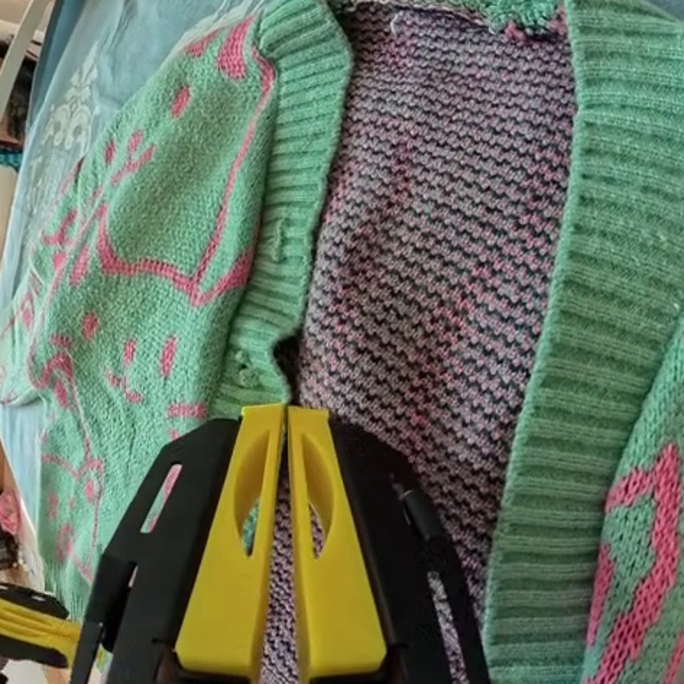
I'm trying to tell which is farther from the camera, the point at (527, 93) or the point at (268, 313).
The point at (268, 313).
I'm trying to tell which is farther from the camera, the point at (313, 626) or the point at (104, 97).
The point at (104, 97).
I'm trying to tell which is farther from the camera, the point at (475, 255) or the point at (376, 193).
The point at (376, 193).
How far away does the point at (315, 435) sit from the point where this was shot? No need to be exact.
Approx. 10 cm.
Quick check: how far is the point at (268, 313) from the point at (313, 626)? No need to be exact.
Approx. 14 cm.
